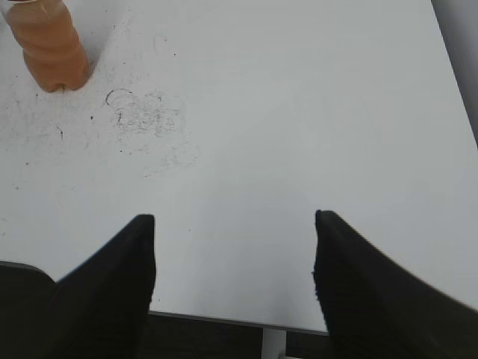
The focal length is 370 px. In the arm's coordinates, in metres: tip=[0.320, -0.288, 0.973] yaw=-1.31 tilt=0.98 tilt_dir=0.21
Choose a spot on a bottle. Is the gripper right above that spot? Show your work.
Bottle: at (40, 24)
Where the gripper would land: (215, 332)
Error right in the image ≈ -0.165 m
Error up in the image ≈ 0.248 m
Image right, in the arm's axes = (cos(yaw), sin(yaw)) = (cos(-1.31), sin(-1.31)) = (0.258, -0.966)
Image up, in the arm's axes = (-sin(yaw), cos(yaw)) = (0.966, 0.258)
Move = error right × image right + error up × image up = -0.165 × (0.258, -0.966) + 0.248 × (0.966, 0.258) = (0.197, 0.223) m
Target = tip + move = (0.320, -0.288) + (0.197, 0.223) = (0.517, -0.065) m
Distance to move = √(0.197² + 0.223²) = 0.298 m
Lined up (within 0.02 m)? 0.298 ≥ 0.02, so no
